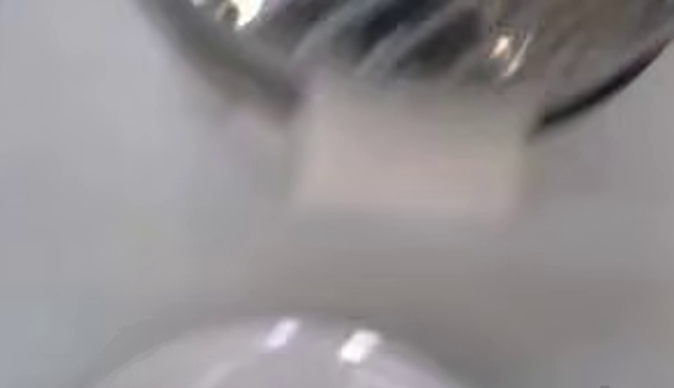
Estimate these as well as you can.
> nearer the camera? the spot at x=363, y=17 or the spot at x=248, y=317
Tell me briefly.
Going with the spot at x=363, y=17.
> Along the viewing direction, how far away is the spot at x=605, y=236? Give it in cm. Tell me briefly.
49.0cm or so.
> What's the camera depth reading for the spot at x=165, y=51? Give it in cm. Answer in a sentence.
It's roughly 49.2cm from the lens.
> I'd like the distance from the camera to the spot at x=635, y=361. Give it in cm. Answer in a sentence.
It's 47.3cm away.
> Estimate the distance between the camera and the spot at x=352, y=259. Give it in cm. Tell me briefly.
47.2cm.
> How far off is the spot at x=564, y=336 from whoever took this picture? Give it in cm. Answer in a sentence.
It's 47.3cm away.
